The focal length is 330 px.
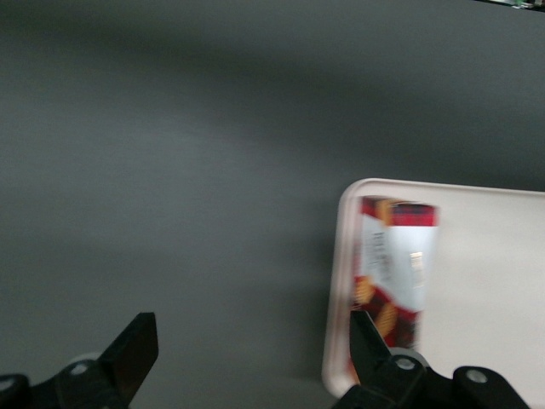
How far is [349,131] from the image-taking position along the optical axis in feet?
1.239

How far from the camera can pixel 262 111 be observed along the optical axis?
14.82 inches

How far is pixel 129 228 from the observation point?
38.7 centimetres

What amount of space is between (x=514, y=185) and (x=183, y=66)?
405 millimetres

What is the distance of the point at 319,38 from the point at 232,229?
238 mm

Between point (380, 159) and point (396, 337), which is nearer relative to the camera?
point (396, 337)

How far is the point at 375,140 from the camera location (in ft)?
1.241

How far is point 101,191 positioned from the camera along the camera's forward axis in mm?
384

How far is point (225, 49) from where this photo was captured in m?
0.372

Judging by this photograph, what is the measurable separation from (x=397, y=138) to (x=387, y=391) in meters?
0.337

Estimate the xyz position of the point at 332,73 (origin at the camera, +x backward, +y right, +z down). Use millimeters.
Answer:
(-373, 65, -153)

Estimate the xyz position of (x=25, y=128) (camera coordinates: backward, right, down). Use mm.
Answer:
(-379, -288, -93)

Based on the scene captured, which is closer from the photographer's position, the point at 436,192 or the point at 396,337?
the point at 396,337

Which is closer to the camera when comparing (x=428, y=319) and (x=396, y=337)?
(x=396, y=337)

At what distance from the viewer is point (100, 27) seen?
0.371 metres

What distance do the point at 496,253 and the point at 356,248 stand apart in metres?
0.167

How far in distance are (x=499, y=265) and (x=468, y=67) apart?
232mm

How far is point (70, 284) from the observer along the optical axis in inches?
15.43

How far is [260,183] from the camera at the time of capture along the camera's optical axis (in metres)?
0.382

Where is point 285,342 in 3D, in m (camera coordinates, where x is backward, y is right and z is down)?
(-0.396, 0.013, 0.161)

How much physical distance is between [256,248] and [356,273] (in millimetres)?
119
